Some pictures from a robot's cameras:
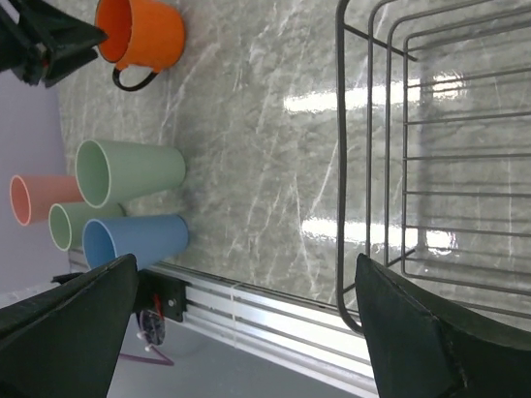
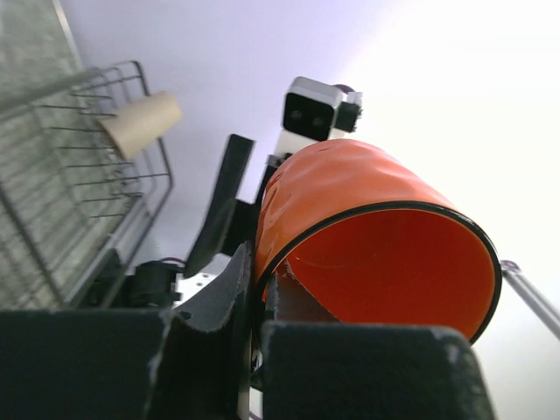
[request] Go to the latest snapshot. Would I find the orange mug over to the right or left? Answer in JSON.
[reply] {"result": "right"}
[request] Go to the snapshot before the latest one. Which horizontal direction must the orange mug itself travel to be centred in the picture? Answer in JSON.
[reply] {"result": "right"}
